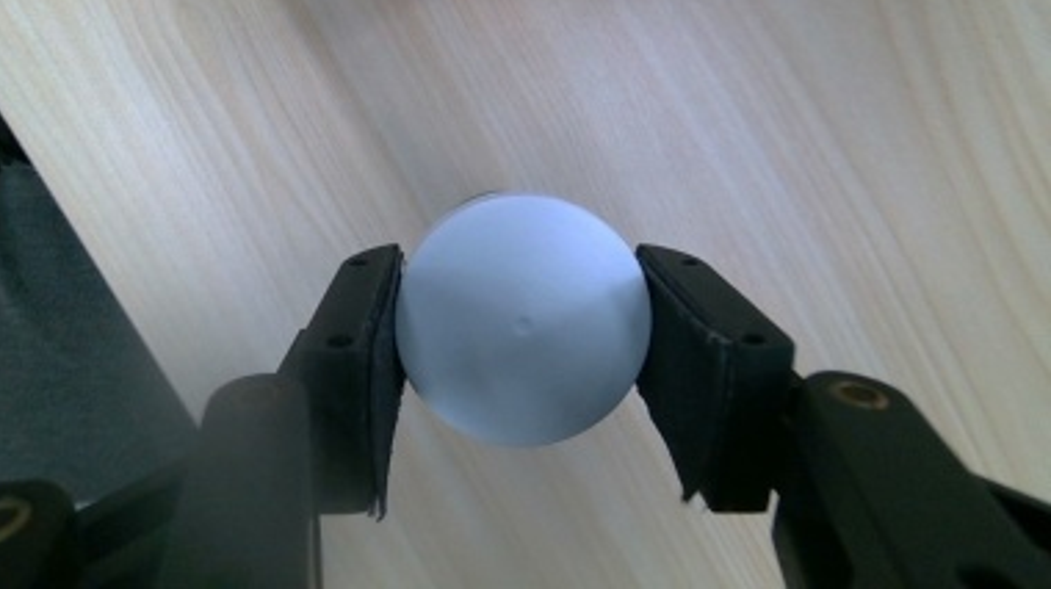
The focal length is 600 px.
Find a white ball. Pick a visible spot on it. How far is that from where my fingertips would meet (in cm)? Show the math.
Where the fingertips would meet: at (510, 303), depth ≈ 11.2 cm
White ball: at (524, 311), depth ≈ 8.9 cm
Ahead = object depth - fingertip depth = 8.9 - 11.2 = -2.3 cm
Right of the fingertips ≈ 0.0 cm
Down from the fingertips ≈ 0.0 cm
Total distance = sqrt(ahead^2 + right^2 + down^2) = sqrt((-2.3)^2 + 0.0^2 + 0.0^2) = 2.3 cm
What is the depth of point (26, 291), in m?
0.283
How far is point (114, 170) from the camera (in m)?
0.199
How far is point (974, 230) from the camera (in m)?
0.180
